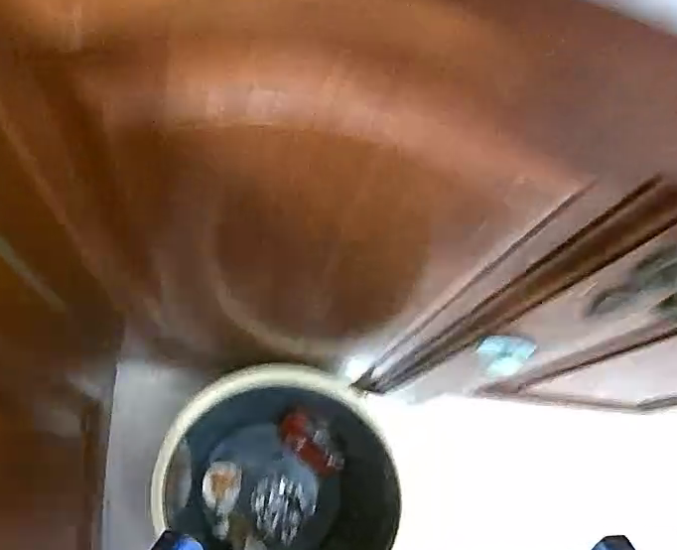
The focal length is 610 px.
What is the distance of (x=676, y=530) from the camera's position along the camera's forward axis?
790 mm

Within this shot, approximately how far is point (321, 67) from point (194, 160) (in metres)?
0.073

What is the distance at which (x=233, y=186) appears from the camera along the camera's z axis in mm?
214

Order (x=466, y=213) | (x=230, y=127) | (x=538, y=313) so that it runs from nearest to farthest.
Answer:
(x=230, y=127), (x=466, y=213), (x=538, y=313)

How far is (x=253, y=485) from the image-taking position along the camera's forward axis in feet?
2.249

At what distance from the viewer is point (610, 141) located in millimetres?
148

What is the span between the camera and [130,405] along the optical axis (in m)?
0.705

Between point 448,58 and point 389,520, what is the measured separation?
546 millimetres

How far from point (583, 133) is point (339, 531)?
63.8cm

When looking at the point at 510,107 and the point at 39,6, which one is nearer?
the point at 39,6

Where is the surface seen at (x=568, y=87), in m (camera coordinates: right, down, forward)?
(0.051, -0.044, 0.130)

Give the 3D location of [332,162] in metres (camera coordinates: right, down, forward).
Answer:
(-0.002, -0.035, 0.189)

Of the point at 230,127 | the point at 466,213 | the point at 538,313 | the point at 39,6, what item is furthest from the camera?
the point at 538,313

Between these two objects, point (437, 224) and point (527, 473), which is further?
point (527, 473)

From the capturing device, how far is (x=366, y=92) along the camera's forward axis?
0.148 metres

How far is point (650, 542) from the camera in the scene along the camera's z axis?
78.0 cm

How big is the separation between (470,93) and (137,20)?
7.8 centimetres

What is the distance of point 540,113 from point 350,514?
24.53 inches

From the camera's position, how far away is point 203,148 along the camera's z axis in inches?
7.32

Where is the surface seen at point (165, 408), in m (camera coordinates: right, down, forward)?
(-0.211, 0.154, 0.711)

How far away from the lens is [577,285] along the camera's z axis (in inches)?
10.83

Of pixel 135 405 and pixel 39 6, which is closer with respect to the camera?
pixel 39 6

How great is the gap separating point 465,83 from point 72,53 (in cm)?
9.4
